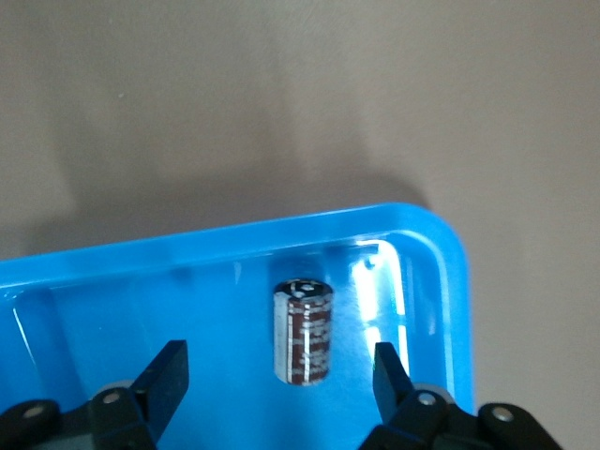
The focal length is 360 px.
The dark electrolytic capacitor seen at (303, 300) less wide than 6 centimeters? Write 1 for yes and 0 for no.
1
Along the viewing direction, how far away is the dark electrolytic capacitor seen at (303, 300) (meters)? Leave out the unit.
0.170
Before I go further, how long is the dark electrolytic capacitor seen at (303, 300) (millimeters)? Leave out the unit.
52
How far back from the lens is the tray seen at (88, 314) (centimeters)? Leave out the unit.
20.1
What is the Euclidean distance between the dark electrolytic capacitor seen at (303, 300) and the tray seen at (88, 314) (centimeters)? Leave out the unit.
12.4
